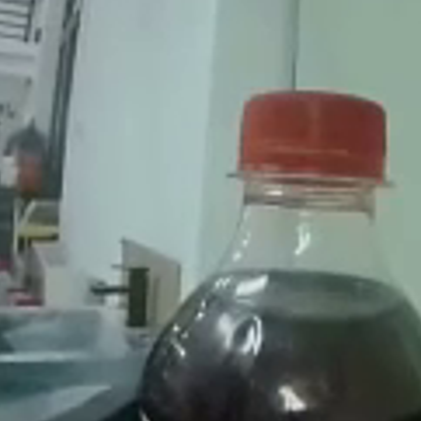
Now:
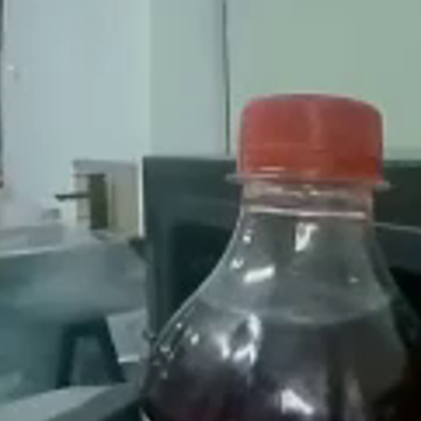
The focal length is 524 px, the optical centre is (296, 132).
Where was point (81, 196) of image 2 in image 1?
[122, 290]
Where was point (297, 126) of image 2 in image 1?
moved
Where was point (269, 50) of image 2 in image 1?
hidden
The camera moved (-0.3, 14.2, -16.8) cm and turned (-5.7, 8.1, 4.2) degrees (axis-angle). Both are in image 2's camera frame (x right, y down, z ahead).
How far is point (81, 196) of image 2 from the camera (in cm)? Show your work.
Match in image 1: (122, 290)
Lens distortion: too large to triangulate
Depth by eye ~ 149.4 cm
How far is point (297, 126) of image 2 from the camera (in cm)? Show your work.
Match in image 1: it moved, so can't triangulate
Depth by eye ~ 8.5 cm
